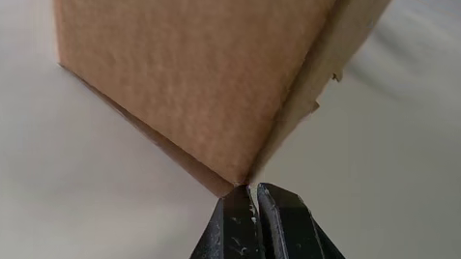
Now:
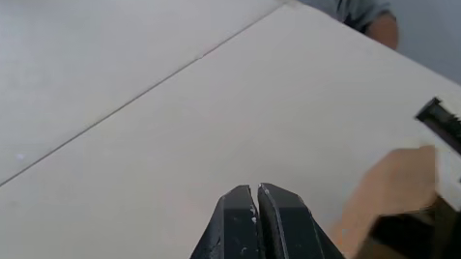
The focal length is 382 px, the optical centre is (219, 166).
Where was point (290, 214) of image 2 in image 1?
on the gripper
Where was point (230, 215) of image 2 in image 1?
on the gripper
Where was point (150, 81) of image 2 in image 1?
out of view
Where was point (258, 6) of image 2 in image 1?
out of view
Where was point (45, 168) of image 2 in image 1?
out of view
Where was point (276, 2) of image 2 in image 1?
out of view
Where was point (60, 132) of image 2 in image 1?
out of view
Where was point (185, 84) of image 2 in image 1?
out of view
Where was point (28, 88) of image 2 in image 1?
out of view
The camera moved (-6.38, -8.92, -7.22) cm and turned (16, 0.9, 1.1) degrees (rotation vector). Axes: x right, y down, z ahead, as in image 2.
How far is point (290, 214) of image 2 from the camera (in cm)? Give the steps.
Match in image 1: it moves with the camera, so can't triangulate
Depth ≈ 7.3 cm
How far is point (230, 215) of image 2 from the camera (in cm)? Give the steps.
Match in image 1: it moves with the camera, so can't triangulate
Depth ≈ 7.5 cm
